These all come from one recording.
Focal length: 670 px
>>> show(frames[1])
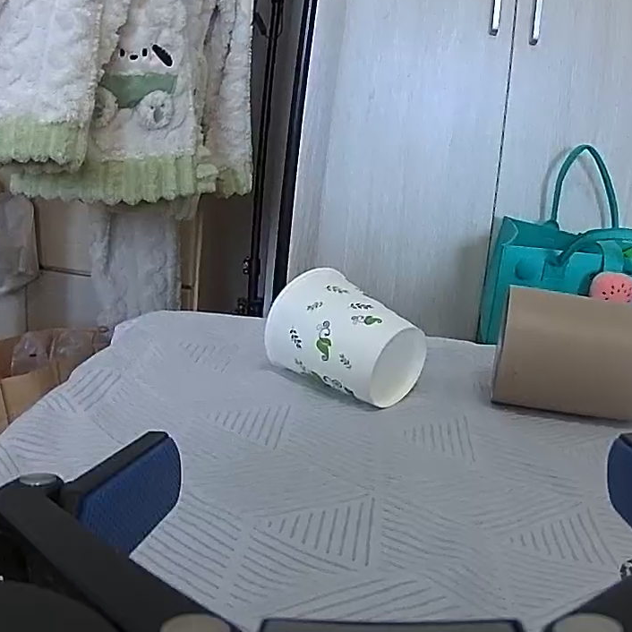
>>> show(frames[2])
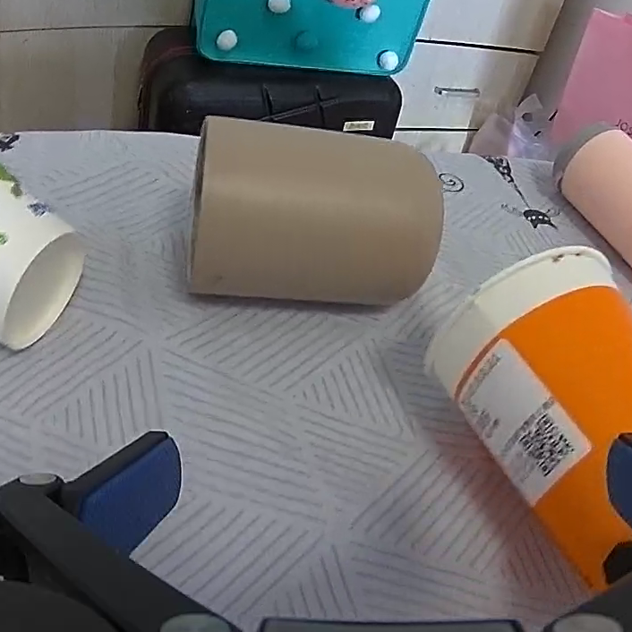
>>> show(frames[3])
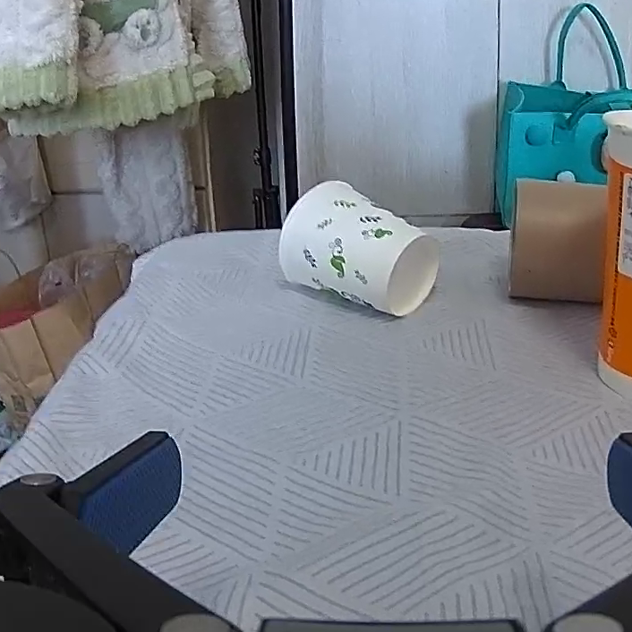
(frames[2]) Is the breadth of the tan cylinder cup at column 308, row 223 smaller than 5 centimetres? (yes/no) No.
